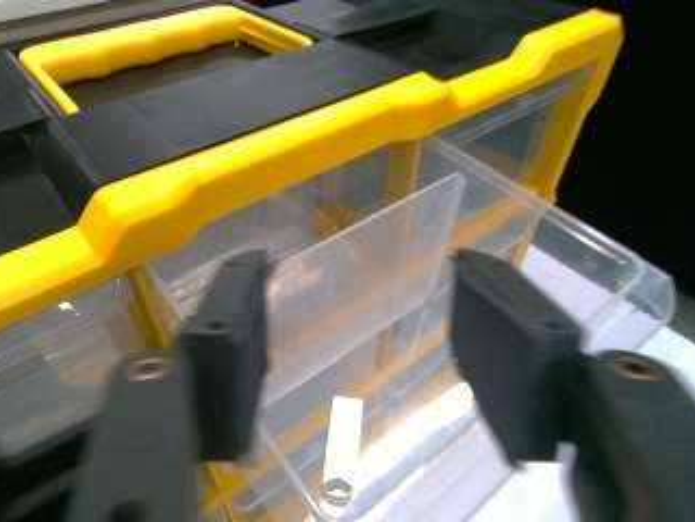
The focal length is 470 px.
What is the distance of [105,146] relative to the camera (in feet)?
0.45

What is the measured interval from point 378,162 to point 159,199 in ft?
0.36

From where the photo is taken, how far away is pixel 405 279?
20.0 centimetres

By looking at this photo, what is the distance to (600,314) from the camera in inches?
4.44

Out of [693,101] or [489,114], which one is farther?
[693,101]

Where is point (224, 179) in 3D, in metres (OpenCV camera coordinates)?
(-0.036, -0.024, 0.136)

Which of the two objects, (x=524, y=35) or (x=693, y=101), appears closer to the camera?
(x=524, y=35)

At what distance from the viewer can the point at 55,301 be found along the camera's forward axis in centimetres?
11.4

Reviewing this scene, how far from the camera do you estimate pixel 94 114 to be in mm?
153

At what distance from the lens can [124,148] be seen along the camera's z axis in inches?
5.42

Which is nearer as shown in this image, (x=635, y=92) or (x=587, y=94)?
(x=587, y=94)

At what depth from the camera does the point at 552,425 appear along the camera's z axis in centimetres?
8.0

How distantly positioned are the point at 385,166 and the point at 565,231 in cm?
7.9

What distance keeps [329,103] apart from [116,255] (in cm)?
8.7

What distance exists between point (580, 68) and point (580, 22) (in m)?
0.02

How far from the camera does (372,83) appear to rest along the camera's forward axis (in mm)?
174

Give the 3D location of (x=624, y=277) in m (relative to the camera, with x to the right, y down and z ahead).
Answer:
(0.082, 0.005, 0.146)
